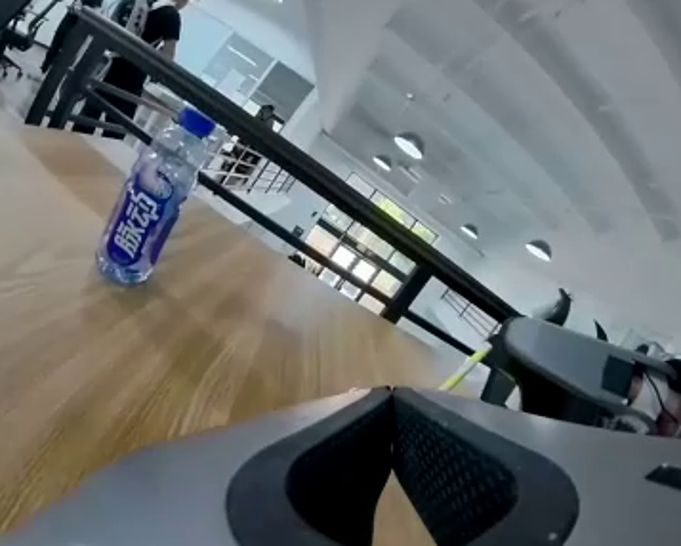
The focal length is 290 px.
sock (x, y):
Not in this picture
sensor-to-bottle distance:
28 centimetres
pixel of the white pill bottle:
Not in view
